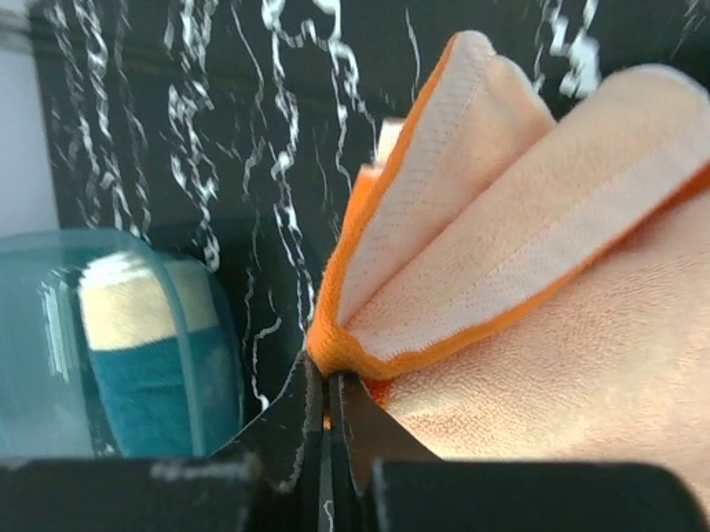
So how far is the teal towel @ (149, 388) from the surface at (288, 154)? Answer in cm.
About 19.1 centimeters.
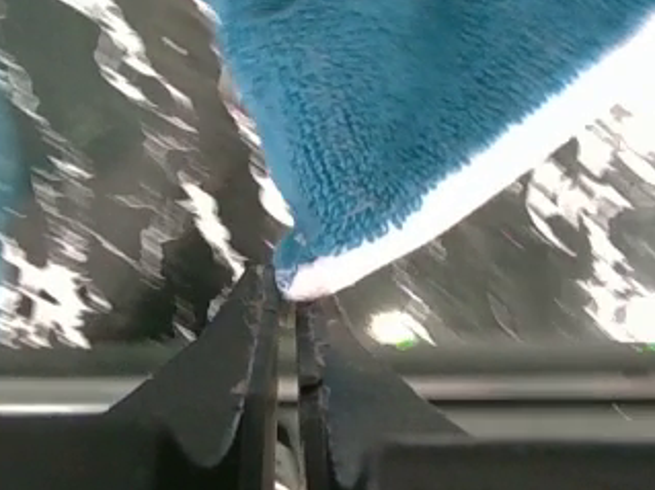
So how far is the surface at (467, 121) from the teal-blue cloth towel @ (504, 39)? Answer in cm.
About 1.7 centimeters.
